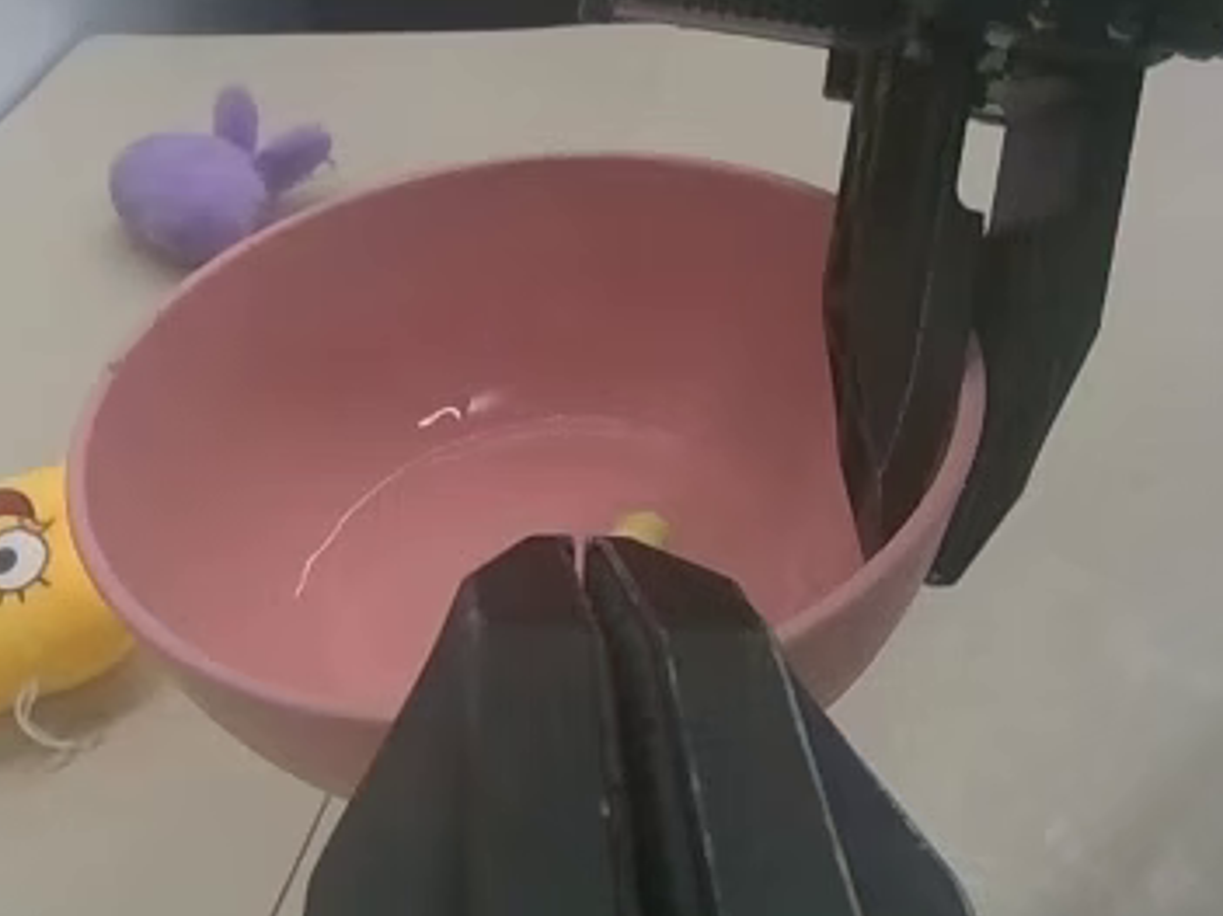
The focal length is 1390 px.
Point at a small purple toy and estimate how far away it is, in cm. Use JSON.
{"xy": [189, 196], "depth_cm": 57.2}
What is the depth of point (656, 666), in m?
0.07
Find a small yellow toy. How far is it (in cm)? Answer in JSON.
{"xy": [5, 618], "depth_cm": 37.4}
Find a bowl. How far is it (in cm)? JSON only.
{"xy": [454, 363], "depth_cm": 24.1}
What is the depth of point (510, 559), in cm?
9.1
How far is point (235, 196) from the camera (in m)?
0.58
